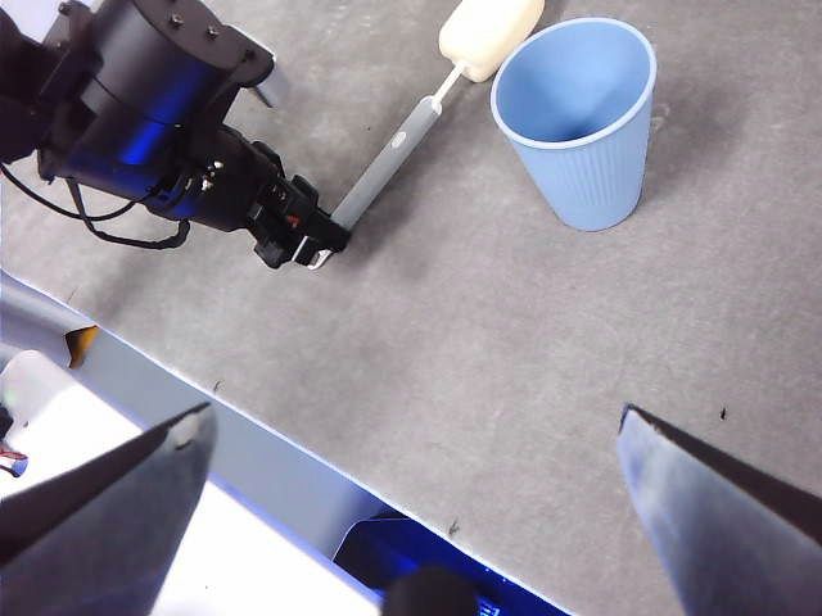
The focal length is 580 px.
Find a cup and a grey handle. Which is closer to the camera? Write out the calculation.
Cup: pixel (572, 95), depth: about 35.0 cm
Grey handle: pixel (427, 112), depth: about 43.6 cm
Compare the depths: 35.0 < 43.6
Closer: cup
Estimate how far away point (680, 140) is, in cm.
37.9
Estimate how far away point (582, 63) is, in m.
0.327
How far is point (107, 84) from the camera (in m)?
0.268
